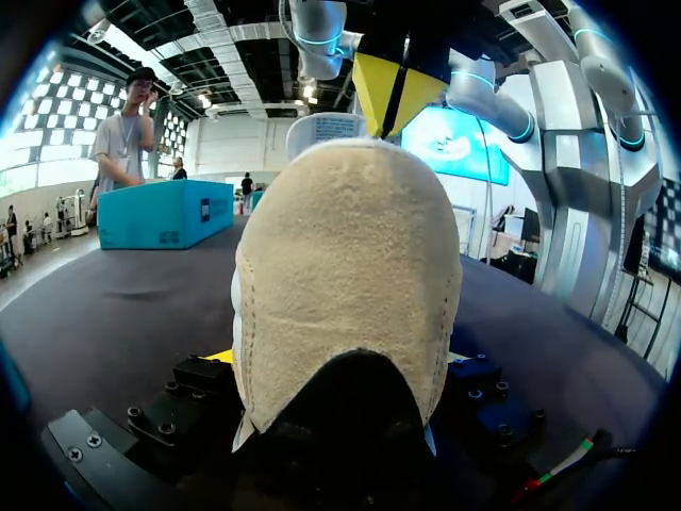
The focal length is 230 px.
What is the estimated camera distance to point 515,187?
2.189 metres

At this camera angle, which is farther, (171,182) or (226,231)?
(226,231)

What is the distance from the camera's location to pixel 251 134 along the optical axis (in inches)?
226.64

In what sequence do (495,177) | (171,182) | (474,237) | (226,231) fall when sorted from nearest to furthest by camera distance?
(171,182)
(226,231)
(495,177)
(474,237)

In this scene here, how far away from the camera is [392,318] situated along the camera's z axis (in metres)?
0.054

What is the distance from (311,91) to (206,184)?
6.281 meters

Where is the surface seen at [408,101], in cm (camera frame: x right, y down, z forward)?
(3.1, -7.1, 7.9)

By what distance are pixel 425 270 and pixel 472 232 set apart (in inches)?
138.57

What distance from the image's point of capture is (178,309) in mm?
177

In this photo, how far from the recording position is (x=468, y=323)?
0.198 m

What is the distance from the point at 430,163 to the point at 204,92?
6.342 m

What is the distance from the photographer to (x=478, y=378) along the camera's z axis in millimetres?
61

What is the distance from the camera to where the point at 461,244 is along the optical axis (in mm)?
3159

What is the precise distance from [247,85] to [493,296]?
5.951 m

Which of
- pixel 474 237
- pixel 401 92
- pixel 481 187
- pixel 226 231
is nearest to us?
pixel 401 92

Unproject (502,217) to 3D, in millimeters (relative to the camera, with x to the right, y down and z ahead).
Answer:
(2192, -573, 2387)

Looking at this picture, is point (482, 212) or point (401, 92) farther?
point (482, 212)

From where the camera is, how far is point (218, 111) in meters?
4.945

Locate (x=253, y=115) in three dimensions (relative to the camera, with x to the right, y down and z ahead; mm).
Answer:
(-2553, -4367, 5407)

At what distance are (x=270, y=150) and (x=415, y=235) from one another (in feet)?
23.526

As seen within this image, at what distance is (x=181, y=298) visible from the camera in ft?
0.651

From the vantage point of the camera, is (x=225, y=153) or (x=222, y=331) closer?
(x=222, y=331)
